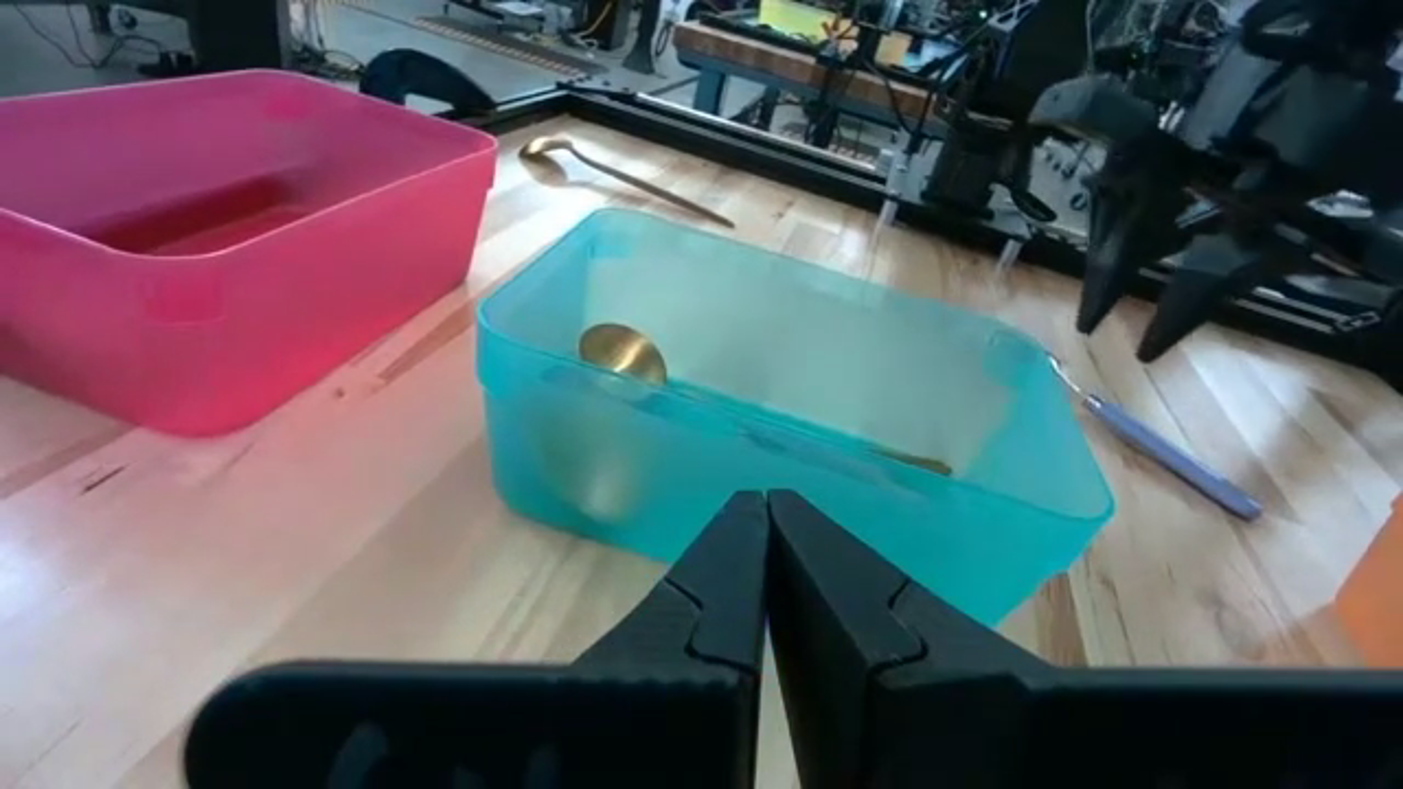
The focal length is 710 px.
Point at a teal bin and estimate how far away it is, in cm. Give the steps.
Pixel: (549, 448)
Opposite edges: (477, 333), (1106, 523)
Size in pixels = √((1106 − 477)² + (523 − 333)²) = 657 px
Real size ≈ 17.4 cm
Depth = focal length × real size ÷ size in pixels = 710 × 17.4 ÷ 657 = 18.8 cm
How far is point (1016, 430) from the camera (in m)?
0.266
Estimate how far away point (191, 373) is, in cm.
20.9
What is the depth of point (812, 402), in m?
0.317
